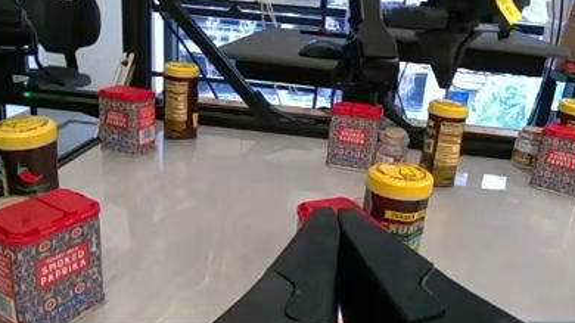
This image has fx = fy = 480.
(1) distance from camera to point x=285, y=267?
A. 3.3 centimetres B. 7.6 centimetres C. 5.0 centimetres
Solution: B
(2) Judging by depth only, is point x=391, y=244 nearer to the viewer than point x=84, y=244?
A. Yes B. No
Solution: A
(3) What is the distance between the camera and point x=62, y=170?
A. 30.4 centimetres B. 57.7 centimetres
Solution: B
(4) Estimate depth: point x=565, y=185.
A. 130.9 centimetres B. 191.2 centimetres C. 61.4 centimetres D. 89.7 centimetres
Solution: C
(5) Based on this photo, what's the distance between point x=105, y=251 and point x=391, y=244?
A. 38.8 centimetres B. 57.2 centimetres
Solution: A
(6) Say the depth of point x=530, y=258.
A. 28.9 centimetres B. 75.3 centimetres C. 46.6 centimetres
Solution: C
